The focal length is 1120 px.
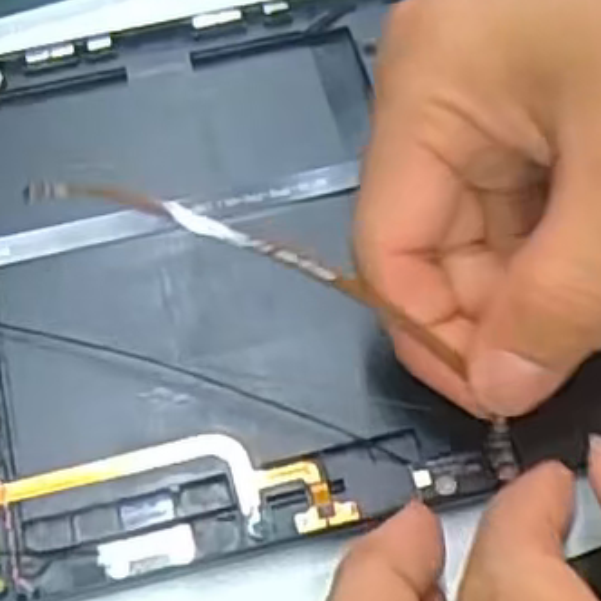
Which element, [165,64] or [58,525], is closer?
[58,525]

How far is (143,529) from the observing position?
24.8 centimetres

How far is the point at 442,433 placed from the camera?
0.261 meters

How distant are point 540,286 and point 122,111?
0.140 meters

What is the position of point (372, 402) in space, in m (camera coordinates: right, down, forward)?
(0.017, 0.024, 0.265)

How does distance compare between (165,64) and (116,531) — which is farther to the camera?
(165,64)

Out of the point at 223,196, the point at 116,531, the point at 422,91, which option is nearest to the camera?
the point at 422,91

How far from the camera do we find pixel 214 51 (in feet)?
1.038

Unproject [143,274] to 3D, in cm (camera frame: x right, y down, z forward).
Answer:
(-3.9, -0.7, 28.0)

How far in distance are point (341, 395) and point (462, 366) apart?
3.8 cm

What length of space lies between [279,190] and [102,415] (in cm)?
7.5

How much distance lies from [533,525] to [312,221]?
11.4 centimetres

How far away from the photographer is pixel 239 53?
1.041 feet

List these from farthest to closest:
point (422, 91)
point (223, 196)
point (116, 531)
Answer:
point (223, 196)
point (116, 531)
point (422, 91)

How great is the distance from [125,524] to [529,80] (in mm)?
128

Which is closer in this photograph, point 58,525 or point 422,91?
point 422,91

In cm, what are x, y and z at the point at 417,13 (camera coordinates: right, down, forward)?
(2.3, -5.8, 22.5)

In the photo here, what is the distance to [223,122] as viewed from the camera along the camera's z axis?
12.15 inches

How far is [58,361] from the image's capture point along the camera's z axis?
10.63 inches

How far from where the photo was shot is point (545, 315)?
22.0cm

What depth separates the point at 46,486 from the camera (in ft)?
0.831

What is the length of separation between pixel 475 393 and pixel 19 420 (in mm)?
106

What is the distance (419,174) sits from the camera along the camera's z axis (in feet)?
0.755
